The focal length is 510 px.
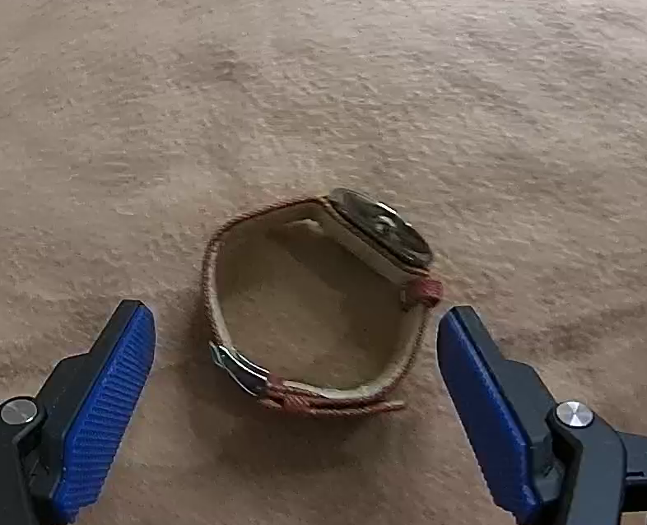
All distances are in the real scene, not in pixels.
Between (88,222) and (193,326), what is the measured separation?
0.044m

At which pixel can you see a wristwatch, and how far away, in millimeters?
(319, 300), 136 millimeters

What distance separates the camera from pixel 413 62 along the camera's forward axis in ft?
0.496

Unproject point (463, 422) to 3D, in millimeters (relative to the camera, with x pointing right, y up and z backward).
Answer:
(30, -35, -103)

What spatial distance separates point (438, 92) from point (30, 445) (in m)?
0.143

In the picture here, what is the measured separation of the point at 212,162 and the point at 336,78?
0.151ft

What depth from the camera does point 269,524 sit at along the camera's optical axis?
123 mm

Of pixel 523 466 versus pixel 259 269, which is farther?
pixel 259 269

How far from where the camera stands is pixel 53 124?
0.141m

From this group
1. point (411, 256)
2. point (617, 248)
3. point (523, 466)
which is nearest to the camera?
point (523, 466)

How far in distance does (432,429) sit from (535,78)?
0.116 metres

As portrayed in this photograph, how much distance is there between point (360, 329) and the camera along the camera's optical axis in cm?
13.5

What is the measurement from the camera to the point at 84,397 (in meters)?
0.082

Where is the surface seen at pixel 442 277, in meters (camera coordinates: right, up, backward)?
(0.033, -0.005, -0.140)

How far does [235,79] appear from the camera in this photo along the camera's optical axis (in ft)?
0.481

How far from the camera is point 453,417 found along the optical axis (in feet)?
0.433

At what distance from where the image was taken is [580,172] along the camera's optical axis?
148 mm

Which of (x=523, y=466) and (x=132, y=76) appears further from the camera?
(x=132, y=76)
